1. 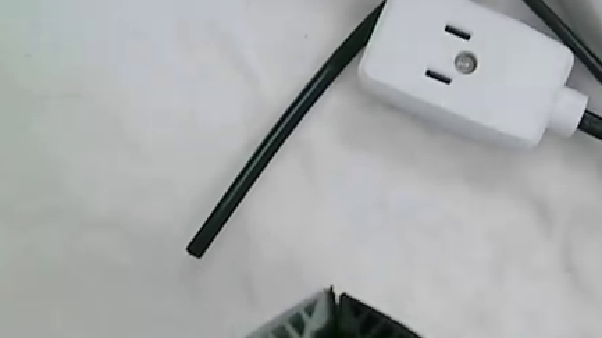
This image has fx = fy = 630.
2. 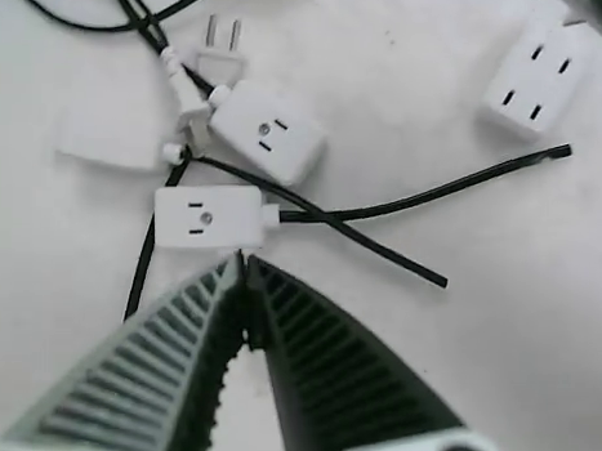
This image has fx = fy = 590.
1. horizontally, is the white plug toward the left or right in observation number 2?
Left
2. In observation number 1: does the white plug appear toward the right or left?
Right
